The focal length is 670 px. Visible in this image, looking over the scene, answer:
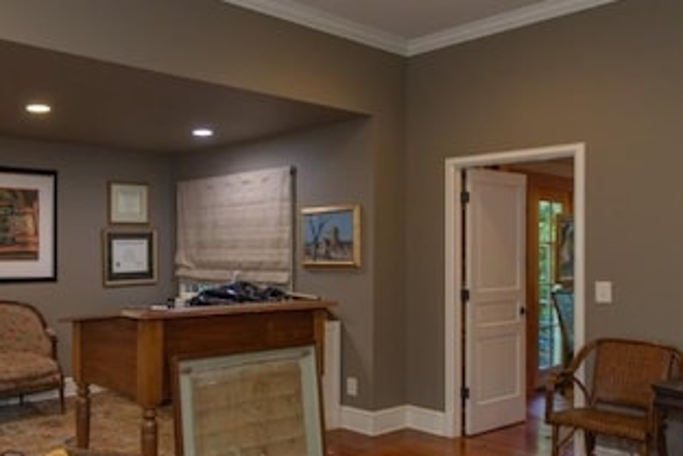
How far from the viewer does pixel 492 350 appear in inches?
213

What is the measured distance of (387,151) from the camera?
527cm

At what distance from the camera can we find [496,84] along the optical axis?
4971 millimetres

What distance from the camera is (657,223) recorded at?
14.1 feet

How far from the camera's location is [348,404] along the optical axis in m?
5.23

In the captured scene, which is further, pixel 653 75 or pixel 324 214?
pixel 324 214

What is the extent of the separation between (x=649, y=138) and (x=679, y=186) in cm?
33

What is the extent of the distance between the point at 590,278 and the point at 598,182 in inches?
23.4

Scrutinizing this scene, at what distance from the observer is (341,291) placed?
533 cm

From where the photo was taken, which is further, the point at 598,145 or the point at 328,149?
the point at 328,149

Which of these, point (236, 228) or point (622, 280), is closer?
point (622, 280)

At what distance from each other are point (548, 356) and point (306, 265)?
11.4 ft

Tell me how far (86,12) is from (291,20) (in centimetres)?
150

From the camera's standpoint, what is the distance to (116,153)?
6557 mm

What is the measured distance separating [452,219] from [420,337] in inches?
36.4

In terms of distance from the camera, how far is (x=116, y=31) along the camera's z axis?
3458 mm

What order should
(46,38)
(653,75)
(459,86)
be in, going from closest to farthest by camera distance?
(46,38), (653,75), (459,86)

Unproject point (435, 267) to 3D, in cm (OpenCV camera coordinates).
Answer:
(67, 31, 523)

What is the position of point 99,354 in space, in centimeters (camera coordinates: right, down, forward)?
(-112, 58, 294)

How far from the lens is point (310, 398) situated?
303 cm

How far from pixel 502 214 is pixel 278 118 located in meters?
1.88

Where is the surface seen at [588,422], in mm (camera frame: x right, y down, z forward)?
(1313, 1072, 3877)

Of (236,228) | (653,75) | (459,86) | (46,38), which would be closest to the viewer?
(46,38)
